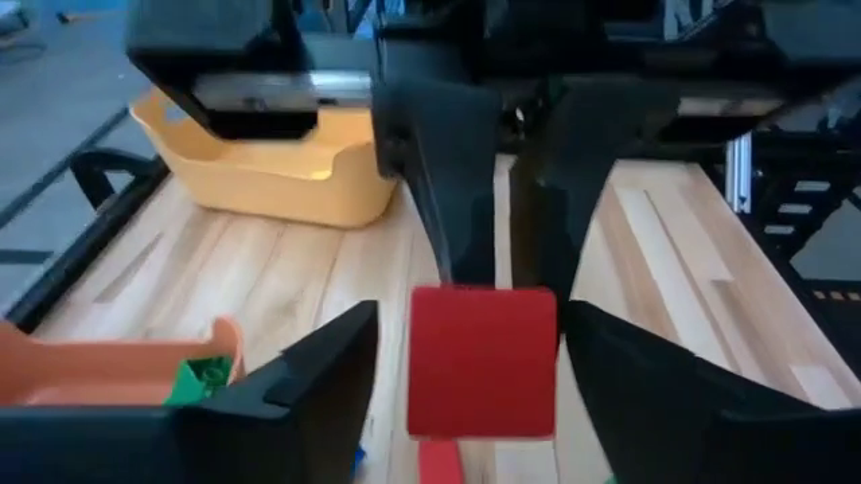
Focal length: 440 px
How far from the camera would you say the red block at pixel (482, 330) is in inches? Round it. Just the number.
3
